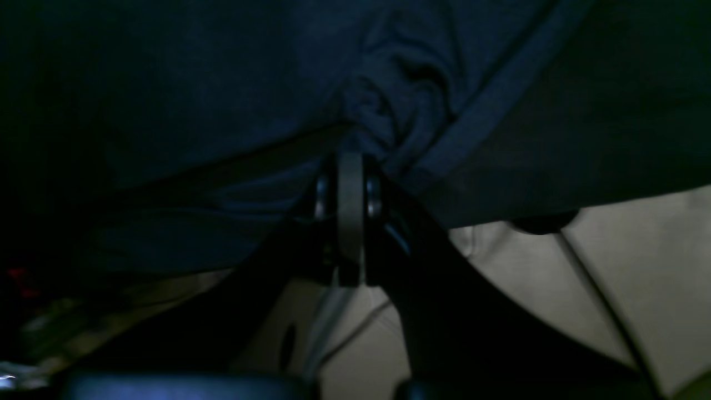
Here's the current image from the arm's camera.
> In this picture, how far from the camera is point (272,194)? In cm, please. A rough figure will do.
24 centimeters
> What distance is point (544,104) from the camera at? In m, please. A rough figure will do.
0.17 meters
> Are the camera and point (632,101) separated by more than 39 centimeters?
no
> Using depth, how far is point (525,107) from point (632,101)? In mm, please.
51 millimeters
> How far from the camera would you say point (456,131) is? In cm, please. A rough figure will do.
18 centimeters
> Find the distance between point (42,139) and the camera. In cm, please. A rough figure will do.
32 centimeters
